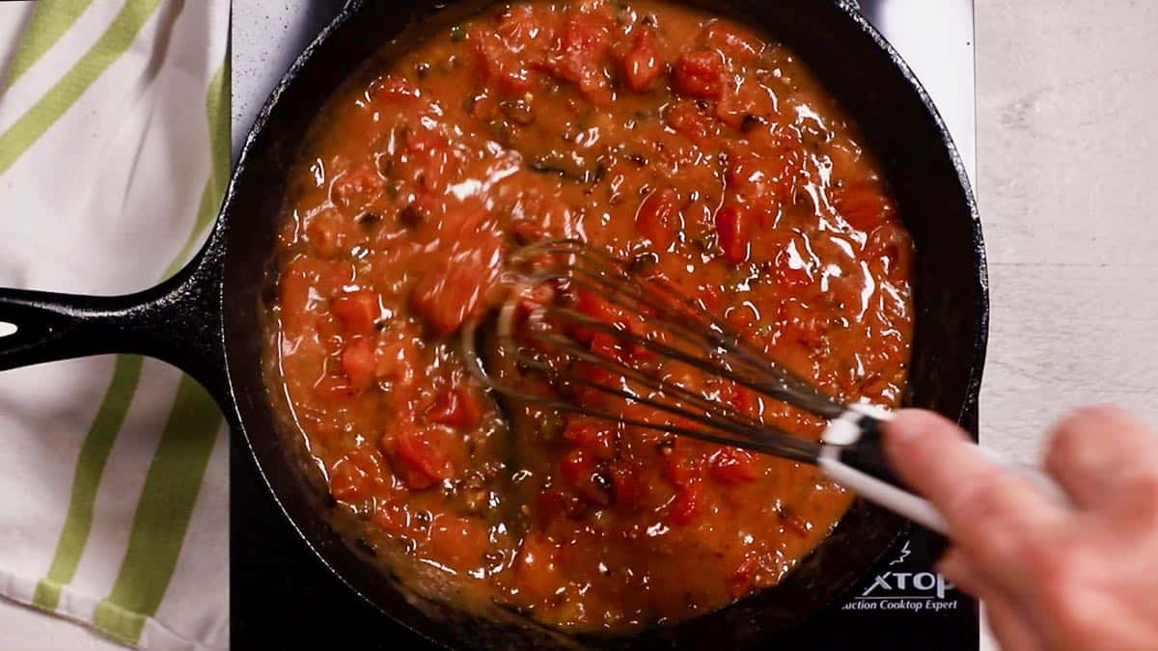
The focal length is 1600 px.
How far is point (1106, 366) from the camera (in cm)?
63.8
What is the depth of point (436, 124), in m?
0.595
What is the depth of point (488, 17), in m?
0.605
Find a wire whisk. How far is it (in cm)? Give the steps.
Position in the image: (660, 368)
Opposite edges: (504, 299), (945, 525)
Apparent size = sqrt((945 - 504)^2 + (525 - 299)^2) = 496 px
Real size: about 18.0 cm
Distance = focal length * real size / apparent size = 1600 * 18.0 / 496 = 58.1 cm
